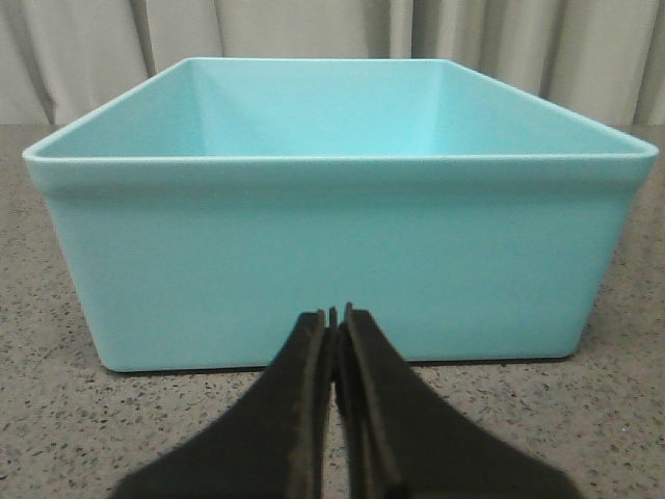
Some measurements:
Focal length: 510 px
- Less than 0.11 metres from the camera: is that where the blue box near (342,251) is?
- no
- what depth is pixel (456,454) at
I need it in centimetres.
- 6 centimetres
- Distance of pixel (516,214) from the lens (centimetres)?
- 20 centimetres
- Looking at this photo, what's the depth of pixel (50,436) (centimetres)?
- 20 centimetres
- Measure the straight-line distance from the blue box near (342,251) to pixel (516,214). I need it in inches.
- 3 inches
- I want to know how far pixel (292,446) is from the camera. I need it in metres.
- 0.07 metres
